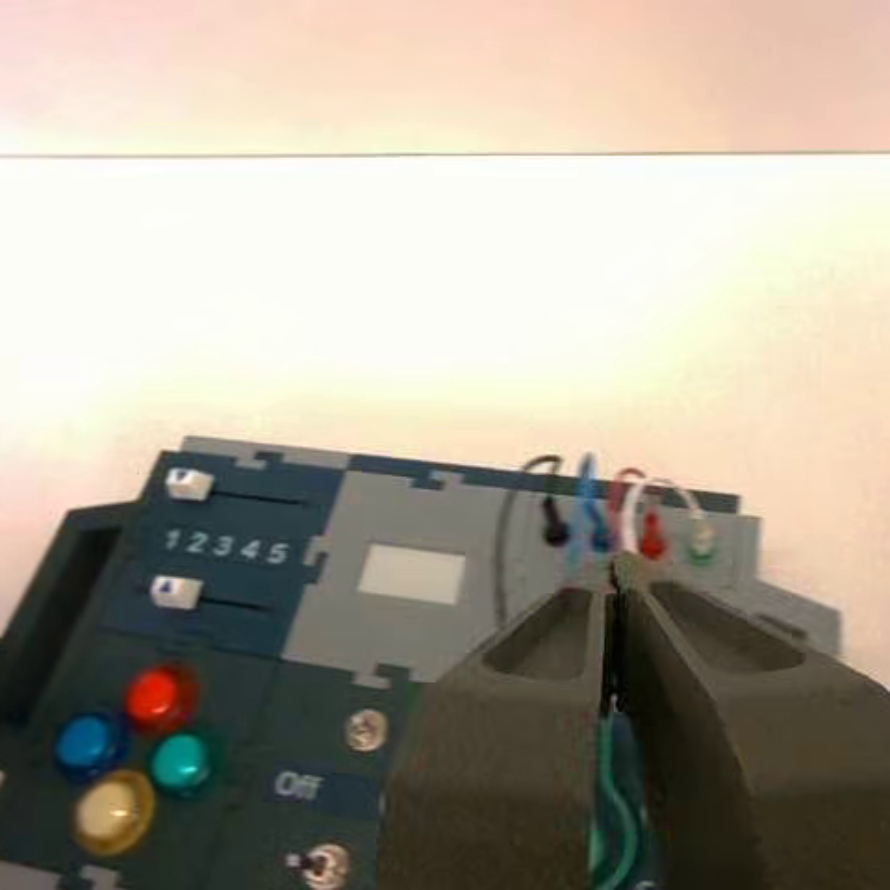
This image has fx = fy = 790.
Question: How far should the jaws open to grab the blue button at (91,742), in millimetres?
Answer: 30mm.

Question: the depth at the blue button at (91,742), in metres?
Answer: 0.341m.

